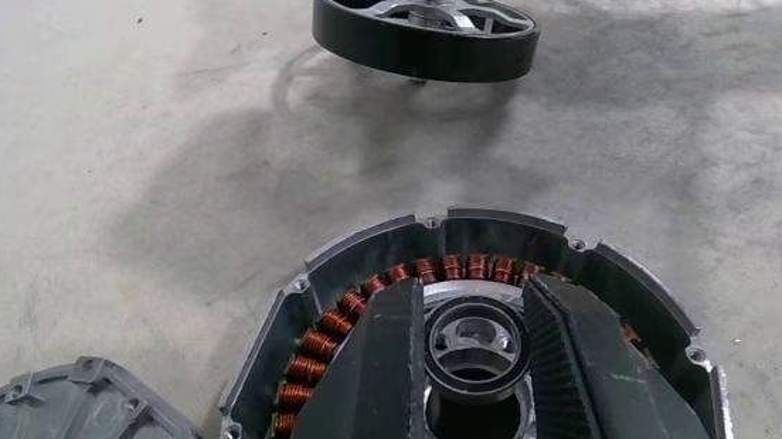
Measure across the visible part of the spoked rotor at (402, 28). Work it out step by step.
True span ≈ 7.7 cm
Opposite edges: (312, 22), (537, 38)
Span in pixels = √((537 − 312)² + (38 − 22)²) = 226 px
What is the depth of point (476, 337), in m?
0.114
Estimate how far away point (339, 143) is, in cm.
19.6
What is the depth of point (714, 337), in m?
0.142
